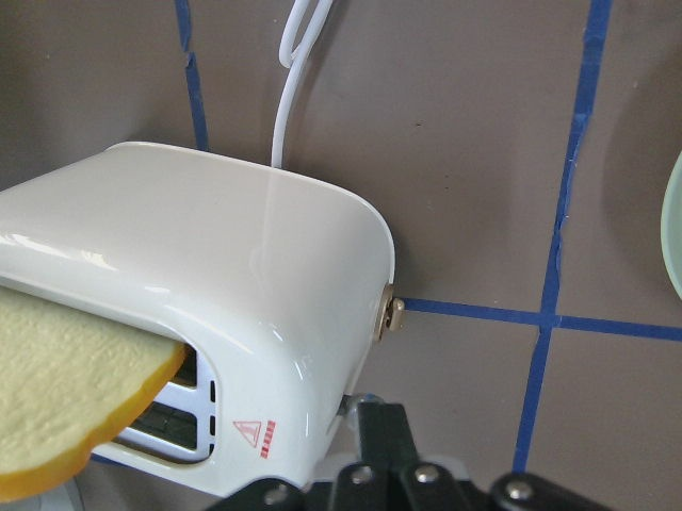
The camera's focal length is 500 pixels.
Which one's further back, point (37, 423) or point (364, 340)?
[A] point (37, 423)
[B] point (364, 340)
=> [B]
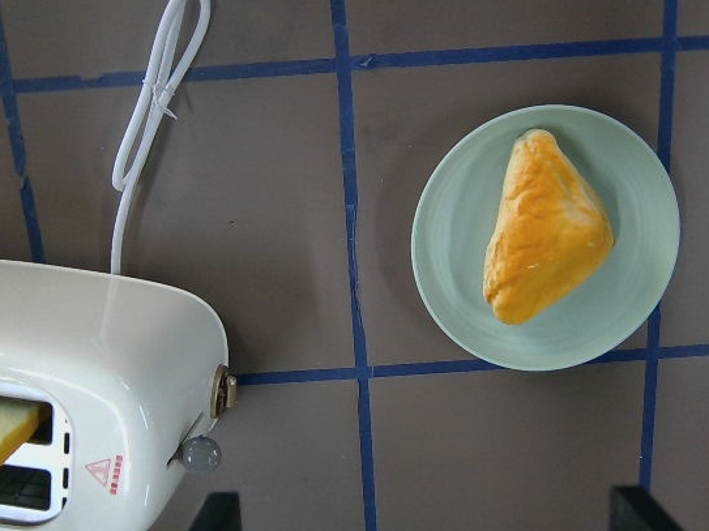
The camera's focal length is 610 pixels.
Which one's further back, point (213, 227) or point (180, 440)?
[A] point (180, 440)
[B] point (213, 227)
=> [B]
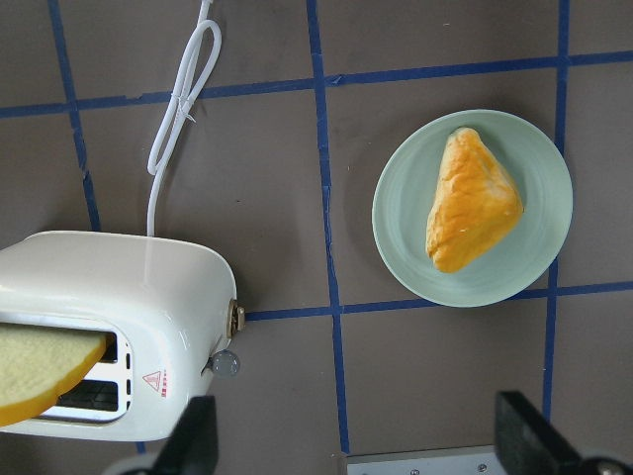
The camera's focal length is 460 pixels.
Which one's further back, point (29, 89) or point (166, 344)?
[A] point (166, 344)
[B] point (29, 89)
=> [B]
